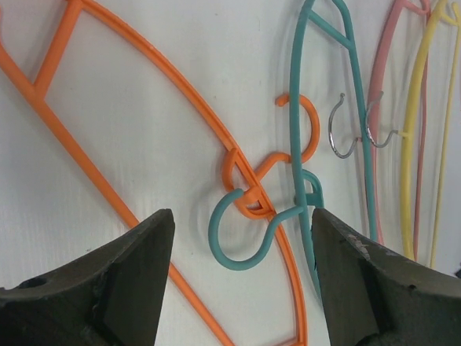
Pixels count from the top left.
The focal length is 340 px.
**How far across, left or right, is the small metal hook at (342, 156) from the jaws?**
right 9.4 cm

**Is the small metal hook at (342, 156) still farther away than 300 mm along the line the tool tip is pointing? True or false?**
false

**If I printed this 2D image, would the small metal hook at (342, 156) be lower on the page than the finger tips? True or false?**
false

